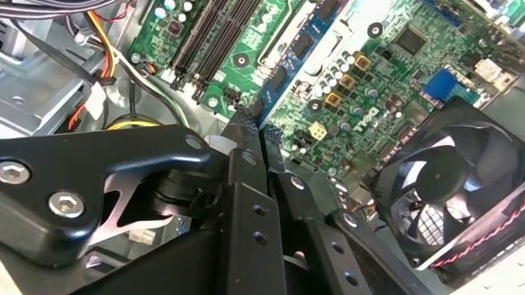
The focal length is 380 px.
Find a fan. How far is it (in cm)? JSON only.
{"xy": [458, 168], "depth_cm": 23.4}
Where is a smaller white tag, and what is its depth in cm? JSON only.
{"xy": [97, 98], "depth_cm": 24.1}
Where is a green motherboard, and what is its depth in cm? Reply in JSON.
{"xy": [405, 28], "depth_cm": 28.7}
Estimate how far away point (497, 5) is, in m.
0.212
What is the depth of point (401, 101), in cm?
30.8
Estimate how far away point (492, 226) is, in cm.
20.1
